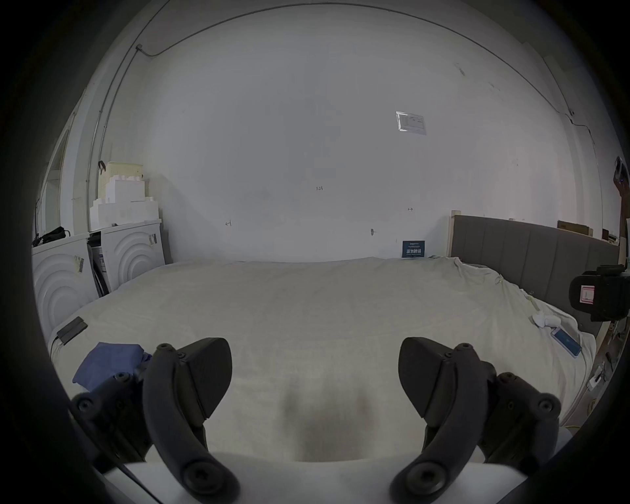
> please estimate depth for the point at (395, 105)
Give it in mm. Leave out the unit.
961
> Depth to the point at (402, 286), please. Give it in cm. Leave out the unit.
70
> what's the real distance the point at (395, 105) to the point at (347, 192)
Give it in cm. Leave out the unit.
77
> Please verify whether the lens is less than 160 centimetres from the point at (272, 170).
yes
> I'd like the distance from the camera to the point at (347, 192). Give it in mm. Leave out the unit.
1127
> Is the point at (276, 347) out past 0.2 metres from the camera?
yes
